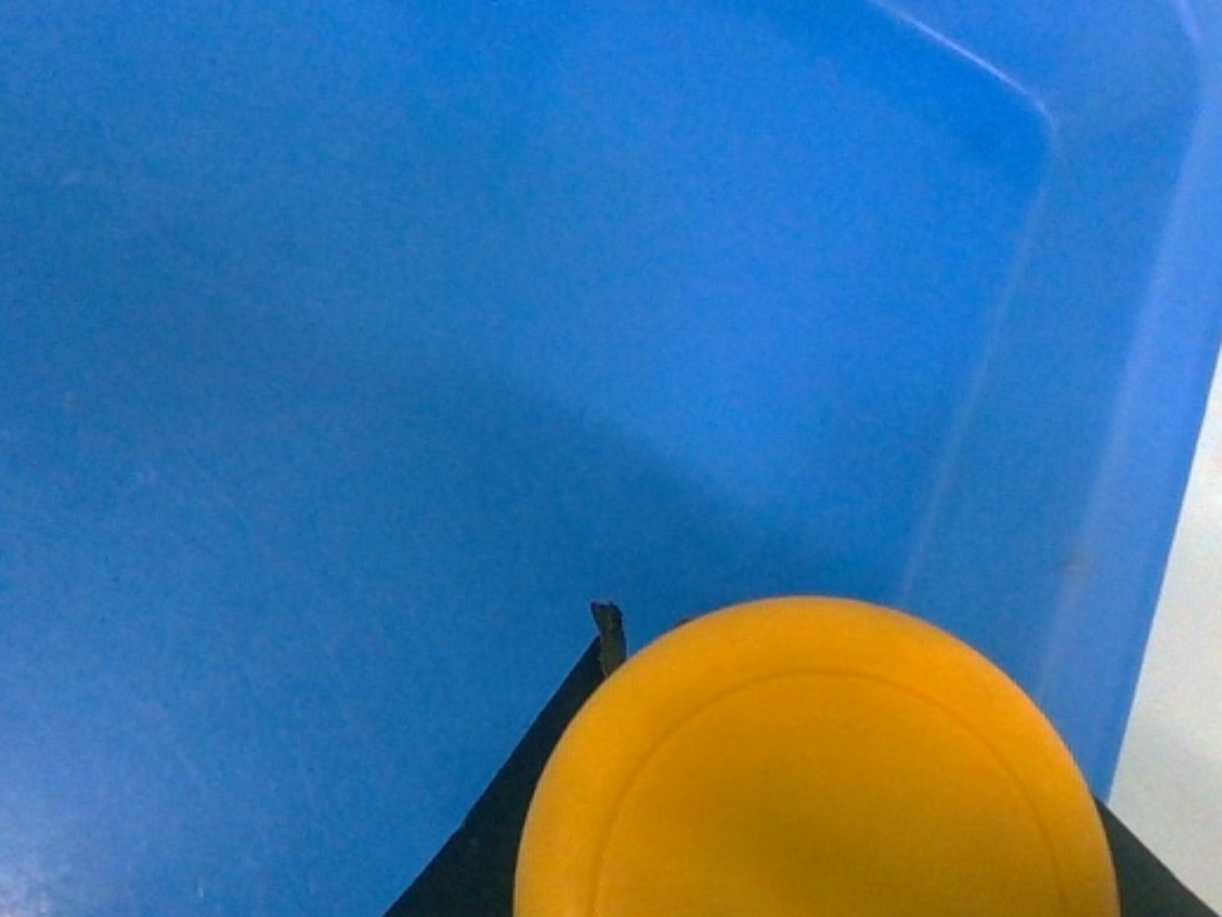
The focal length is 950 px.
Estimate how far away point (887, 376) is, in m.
0.16
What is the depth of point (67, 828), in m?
0.11
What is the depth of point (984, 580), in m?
0.14
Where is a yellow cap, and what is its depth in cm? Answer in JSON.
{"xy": [823, 830], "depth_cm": 6.7}
